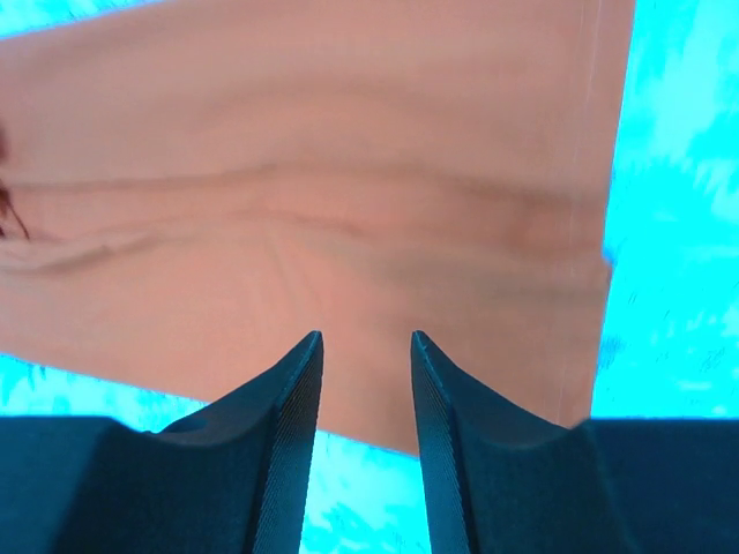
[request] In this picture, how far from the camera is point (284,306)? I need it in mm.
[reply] approximately 237 mm
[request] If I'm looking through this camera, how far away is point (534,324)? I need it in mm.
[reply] approximately 186 mm
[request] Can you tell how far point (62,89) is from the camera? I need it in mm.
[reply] approximately 283 mm
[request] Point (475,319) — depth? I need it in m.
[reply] approximately 0.196 m
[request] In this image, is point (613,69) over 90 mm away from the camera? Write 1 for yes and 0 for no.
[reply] 1
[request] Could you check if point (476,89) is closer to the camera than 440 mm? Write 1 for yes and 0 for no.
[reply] 1
